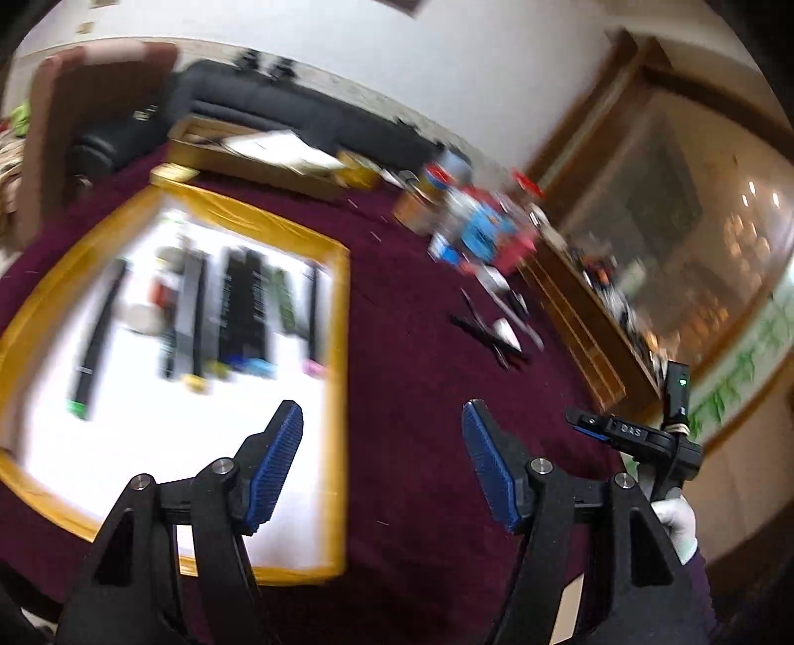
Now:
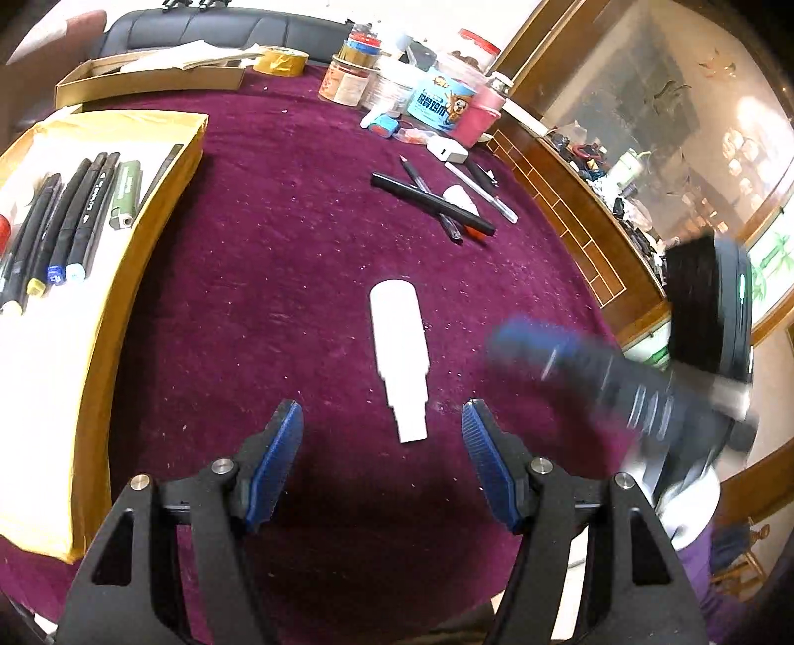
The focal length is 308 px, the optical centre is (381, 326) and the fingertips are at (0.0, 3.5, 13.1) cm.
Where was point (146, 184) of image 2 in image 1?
[301, 299]
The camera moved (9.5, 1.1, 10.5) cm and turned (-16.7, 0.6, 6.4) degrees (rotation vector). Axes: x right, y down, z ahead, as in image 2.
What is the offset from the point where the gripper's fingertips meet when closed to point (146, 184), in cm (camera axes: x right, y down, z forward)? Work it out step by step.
Match in image 1: (301, 299)
Lens distortion: too large to triangulate
Depth by eye ≈ 17.0 cm
Right of the camera ≈ -18.7 cm
Down from the camera ≈ -11.3 cm
Offset = (right, down, depth) - fingertips = (-18.7, -11.3, 17.0) - (0.0, 3.5, 13.1) = (-18.7, -14.8, 3.9) cm
Between the fingers? no
